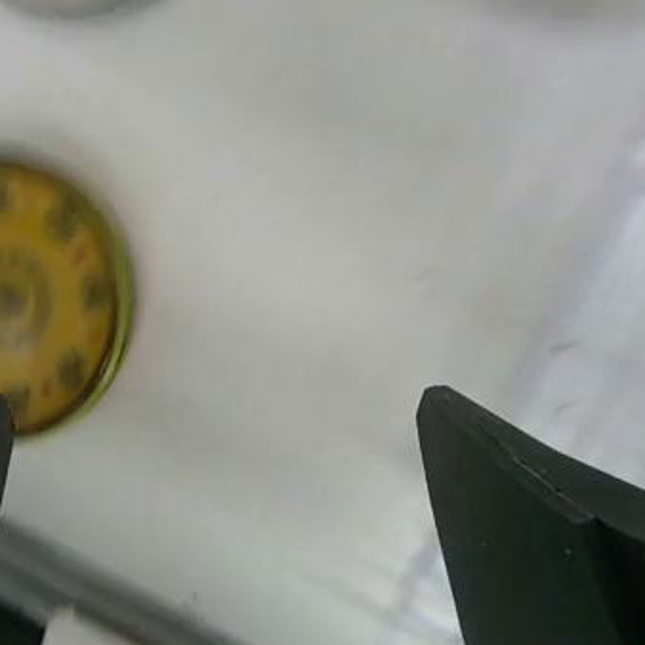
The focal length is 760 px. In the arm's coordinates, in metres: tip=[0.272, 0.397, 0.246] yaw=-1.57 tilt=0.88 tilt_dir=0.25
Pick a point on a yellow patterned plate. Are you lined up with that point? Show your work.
Yellow patterned plate: at (4, 296)
Spot straight below the gripper: (363, 332)
Gap right in the picture: about -0.186 m
Gap up in the picture: about 0.018 m
Picture right, in the arm's axes = (cos(yaw), sin(yaw)) = (cos(-1.57), sin(-1.57)) = (0.001, -1.000)
Picture up, in the arm's axes = (-sin(yaw), cos(yaw)) = (1.000, 0.001)
Move = gap right * picture right + gap up * picture up = -0.186 * (0.001, -1.000) + 0.018 * (1.000, 0.001) = (0.018, 0.186) m
New position = tip + move = (0.272, 0.397) + (0.018, 0.186) = (0.290, 0.583) m
Length of the move = sqrt(0.018^2 + 0.186^2) = 0.187 m
Lined up (within 0.02 m)? 0.187 >= 0.02, so no
